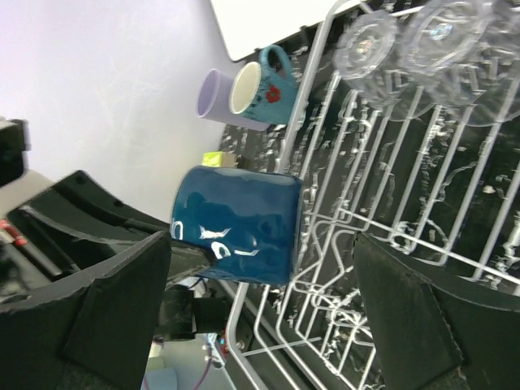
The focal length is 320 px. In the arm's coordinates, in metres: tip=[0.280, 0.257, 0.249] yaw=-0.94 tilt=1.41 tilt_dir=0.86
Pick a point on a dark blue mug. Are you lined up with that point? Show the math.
Dark blue mug: at (239, 213)
Where the gripper would land, going straight down: (482, 283)
Offset right in the image: about -0.049 m
Offset up in the image: about 0.032 m
Image right, in the arm's axes = (cos(yaw), sin(yaw)) = (cos(-0.94), sin(-0.94)) = (0.590, -0.808)
Image up, in the arm's axes = (-sin(yaw), cos(yaw)) = (0.808, 0.590)
Move = offset right * image right + offset up * image up = -0.049 * (0.590, -0.808) + 0.032 * (0.808, 0.590) = (-0.003, 0.058) m
Target = tip + move = (0.280, 0.257) + (-0.003, 0.058) = (0.277, 0.315) m
Distance to move = sqrt((-0.003)^2 + 0.058^2) = 0.058 m
Lined up (within 0.02 m)? 0.058 >= 0.02, so no
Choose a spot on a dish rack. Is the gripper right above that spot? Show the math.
Dish rack: at (331, 225)
Where the gripper would land, going straight down: (482, 283)
Offset right in the image: about -0.161 m
Offset up in the image: about 0.098 m
Image right, in the arm's axes = (cos(yaw), sin(yaw)) = (cos(-0.94), sin(-0.94)) = (0.590, -0.808)
Image up, in the arm's axes = (-sin(yaw), cos(yaw)) = (0.808, 0.590)
Move = offset right * image right + offset up * image up = -0.161 * (0.590, -0.808) + 0.098 * (0.808, 0.590) = (-0.016, 0.188) m
Target = tip + move = (0.280, 0.257) + (-0.016, 0.188) = (0.264, 0.445) m
Distance to move = sqrt((-0.016)^2 + 0.188^2) = 0.189 m
Lined up (within 0.02 m)? 0.189 >= 0.02, so no
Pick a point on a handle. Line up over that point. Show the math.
Handle: at (273, 48)
Where the gripper would land, going straight down: (482, 283)
Offset right in the image: about -0.167 m
Offset up in the image: about 0.378 m
Image right, in the arm's axes = (cos(yaw), sin(yaw)) = (cos(-0.94), sin(-0.94)) = (0.590, -0.808)
Image up, in the arm's axes = (-sin(yaw), cos(yaw)) = (0.808, 0.590)
Move = offset right * image right + offset up * image up = -0.167 * (0.590, -0.808) + 0.378 * (0.808, 0.590) = (0.207, 0.358) m
Target = tip + move = (0.280, 0.257) + (0.207, 0.358) = (0.487, 0.615) m
Distance to move = sqrt(0.207^2 + 0.358^2) = 0.414 m
Lined up before the move (within 0.02 m)? 0.414 >= 0.02, so no
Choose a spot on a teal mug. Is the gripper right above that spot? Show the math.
Teal mug: at (262, 97)
Where the gripper would land, going straight down: (482, 283)
Offset right in the image: about -0.179 m
Offset up in the image: about 0.282 m
Image right, in the arm's axes = (cos(yaw), sin(yaw)) = (cos(-0.94), sin(-0.94)) = (0.590, -0.808)
Image up, in the arm's axes = (-sin(yaw), cos(yaw)) = (0.808, 0.590)
Move = offset right * image right + offset up * image up = -0.179 * (0.590, -0.808) + 0.282 * (0.808, 0.590) = (0.122, 0.311) m
Target = tip + move = (0.280, 0.257) + (0.122, 0.311) = (0.402, 0.568) m
Distance to move = sqrt(0.122^2 + 0.311^2) = 0.334 m
Lined up (within 0.02 m)? 0.334 >= 0.02, so no
